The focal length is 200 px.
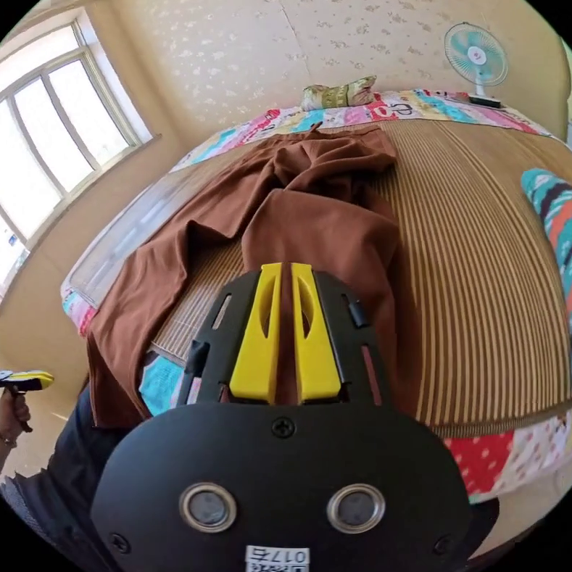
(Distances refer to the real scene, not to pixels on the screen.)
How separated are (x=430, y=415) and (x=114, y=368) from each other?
0.35 m

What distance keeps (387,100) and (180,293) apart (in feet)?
3.80

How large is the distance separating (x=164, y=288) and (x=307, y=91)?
117.8cm

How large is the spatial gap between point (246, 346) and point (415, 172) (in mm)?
364

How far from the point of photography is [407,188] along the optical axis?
0.25 metres

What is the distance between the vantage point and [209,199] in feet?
1.39

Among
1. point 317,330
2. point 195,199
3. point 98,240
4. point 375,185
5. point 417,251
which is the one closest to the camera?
point 317,330

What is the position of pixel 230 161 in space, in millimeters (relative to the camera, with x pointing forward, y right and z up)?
(582, -183, 412)

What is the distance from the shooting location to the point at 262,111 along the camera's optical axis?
3.500 ft

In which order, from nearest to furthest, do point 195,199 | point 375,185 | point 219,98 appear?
point 375,185
point 195,199
point 219,98

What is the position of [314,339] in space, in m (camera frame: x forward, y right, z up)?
(0.077, 0.011, -0.021)

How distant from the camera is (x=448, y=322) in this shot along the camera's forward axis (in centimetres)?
13.7

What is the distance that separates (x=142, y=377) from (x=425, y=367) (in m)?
0.29

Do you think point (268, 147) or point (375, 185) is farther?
point (268, 147)

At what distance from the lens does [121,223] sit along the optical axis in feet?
2.25

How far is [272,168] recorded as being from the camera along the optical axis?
0.32 metres

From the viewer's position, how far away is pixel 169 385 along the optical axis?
0.600 feet

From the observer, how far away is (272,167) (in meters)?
0.32

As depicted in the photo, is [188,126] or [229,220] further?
[188,126]

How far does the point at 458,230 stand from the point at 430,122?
0.53m

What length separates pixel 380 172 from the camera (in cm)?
28.1

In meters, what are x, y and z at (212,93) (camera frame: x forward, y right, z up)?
(1.005, -0.532, 1.388)

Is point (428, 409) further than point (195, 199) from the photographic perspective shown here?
No
